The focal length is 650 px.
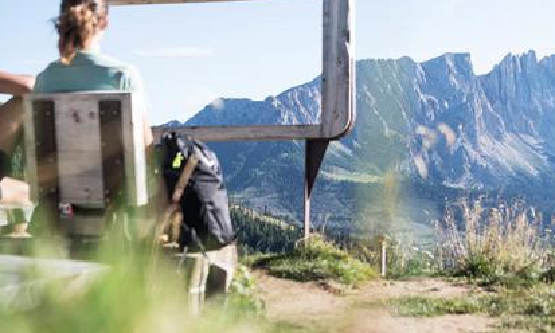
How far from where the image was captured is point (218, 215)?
3369 mm

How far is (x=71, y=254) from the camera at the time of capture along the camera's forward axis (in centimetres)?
322

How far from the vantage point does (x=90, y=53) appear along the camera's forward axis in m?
3.64

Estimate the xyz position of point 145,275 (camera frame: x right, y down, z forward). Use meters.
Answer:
(-0.34, 0.29, 1.76)

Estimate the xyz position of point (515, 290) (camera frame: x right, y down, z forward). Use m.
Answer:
(2.42, 1.27, 6.40)

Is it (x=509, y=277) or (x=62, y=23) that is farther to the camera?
(x=509, y=277)

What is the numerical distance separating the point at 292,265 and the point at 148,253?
14.6 ft

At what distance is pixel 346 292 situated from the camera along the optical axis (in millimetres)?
6321

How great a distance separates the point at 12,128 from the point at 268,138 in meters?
2.38

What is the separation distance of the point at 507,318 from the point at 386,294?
1.35 metres

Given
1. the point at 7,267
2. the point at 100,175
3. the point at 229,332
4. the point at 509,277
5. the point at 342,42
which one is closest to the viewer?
the point at 229,332

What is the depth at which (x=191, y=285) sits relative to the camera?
131 inches

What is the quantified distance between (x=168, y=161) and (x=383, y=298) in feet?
11.1

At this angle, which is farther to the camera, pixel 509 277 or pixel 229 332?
pixel 509 277

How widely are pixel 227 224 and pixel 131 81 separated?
0.95m

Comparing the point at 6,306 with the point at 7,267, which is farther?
the point at 7,267

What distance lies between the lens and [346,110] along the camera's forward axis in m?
5.92

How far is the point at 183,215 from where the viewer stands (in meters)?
3.31

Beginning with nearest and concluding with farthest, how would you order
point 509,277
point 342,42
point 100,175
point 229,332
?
point 229,332
point 100,175
point 342,42
point 509,277

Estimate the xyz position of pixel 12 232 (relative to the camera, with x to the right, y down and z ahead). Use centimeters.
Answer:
(-171, 43, 445)

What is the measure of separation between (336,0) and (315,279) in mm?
2828

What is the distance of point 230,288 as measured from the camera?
12.5ft

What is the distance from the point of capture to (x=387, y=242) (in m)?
9.55
